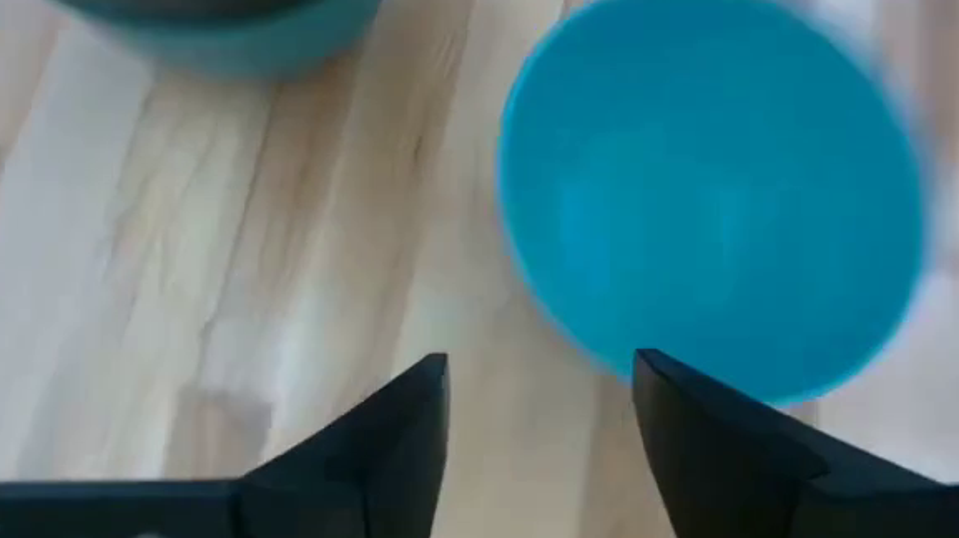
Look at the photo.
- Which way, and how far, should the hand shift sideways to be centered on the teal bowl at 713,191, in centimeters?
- 8.9 centimeters to the right
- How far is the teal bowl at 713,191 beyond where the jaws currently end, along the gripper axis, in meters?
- 0.142 meters
